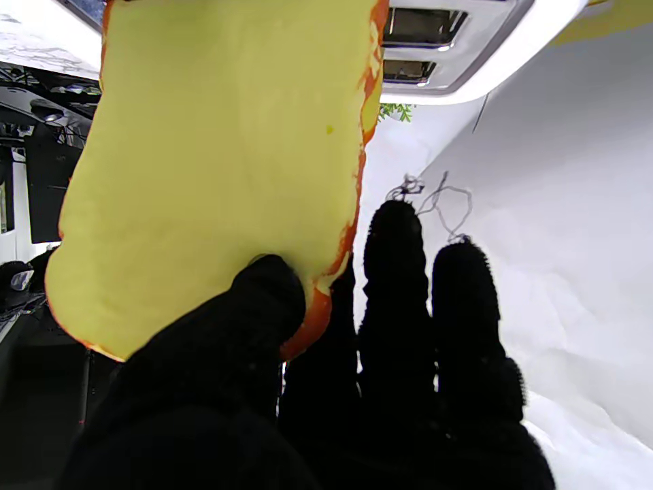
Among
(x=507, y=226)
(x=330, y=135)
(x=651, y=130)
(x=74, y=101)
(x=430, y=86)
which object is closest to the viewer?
(x=330, y=135)

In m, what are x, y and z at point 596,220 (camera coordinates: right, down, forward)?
(0.355, -0.032, 0.496)

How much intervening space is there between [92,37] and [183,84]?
0.288 feet

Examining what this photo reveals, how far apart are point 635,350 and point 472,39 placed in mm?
479

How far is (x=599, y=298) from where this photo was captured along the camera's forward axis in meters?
0.484

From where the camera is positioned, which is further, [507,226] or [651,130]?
[507,226]

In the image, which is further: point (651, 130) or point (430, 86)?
point (651, 130)

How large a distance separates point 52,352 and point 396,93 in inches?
243.72

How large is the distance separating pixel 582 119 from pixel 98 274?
625mm

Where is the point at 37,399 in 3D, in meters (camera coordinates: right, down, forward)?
(-3.484, 1.863, 4.293)

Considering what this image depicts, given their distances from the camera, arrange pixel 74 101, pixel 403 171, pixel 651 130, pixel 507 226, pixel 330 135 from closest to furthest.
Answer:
1. pixel 330 135
2. pixel 651 130
3. pixel 507 226
4. pixel 403 171
5. pixel 74 101

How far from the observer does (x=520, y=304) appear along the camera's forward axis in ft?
1.893

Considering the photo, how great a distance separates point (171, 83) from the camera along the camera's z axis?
0.118 m

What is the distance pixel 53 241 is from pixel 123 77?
1.204 meters

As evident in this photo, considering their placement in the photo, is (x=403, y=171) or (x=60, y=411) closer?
(x=403, y=171)

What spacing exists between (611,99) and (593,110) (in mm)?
23

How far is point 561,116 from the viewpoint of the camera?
0.559 meters

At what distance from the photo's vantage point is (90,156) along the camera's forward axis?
0.120 metres

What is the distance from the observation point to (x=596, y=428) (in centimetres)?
46.9

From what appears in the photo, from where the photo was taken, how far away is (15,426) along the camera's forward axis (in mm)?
3970

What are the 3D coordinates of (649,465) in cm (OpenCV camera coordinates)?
(37.1, 25.2, 41.7)

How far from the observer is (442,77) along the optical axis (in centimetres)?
19.0

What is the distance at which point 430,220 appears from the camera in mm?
757
